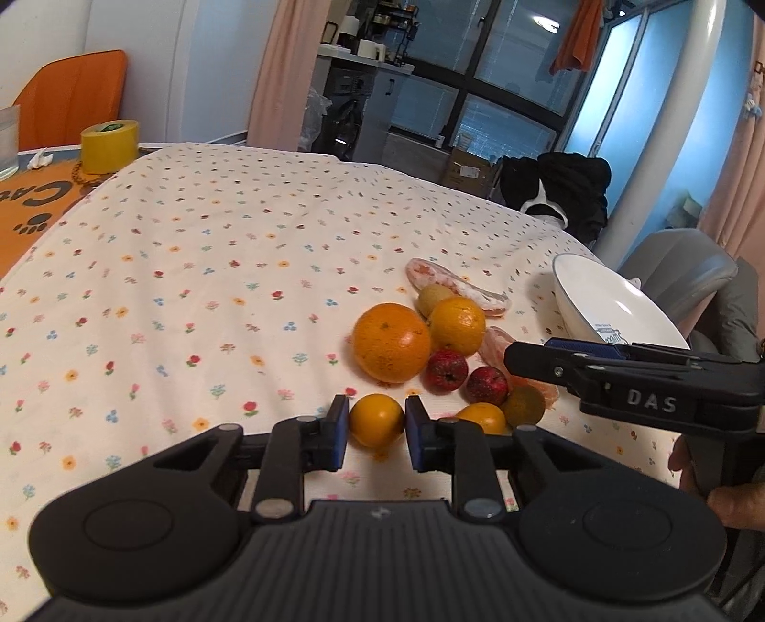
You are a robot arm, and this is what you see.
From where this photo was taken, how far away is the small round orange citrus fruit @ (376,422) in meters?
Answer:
Approximately 0.140m.
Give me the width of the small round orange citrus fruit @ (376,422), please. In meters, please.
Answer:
Approximately 0.022m.
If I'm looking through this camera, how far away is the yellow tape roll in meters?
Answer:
Approximately 0.283m.
